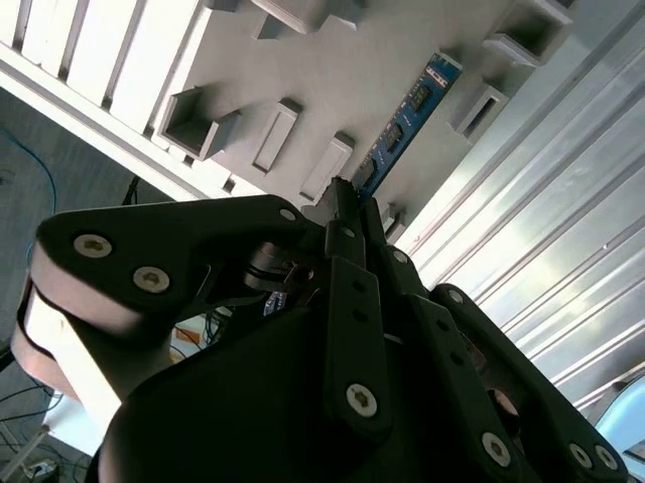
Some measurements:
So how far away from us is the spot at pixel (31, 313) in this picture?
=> 8.1 cm
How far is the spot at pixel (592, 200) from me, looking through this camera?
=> 29.7 cm
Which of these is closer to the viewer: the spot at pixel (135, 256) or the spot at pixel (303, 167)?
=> the spot at pixel (135, 256)
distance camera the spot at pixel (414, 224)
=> 32.9 cm
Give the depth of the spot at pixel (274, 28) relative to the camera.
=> 26.1 cm
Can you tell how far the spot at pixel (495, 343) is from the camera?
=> 11.1 cm
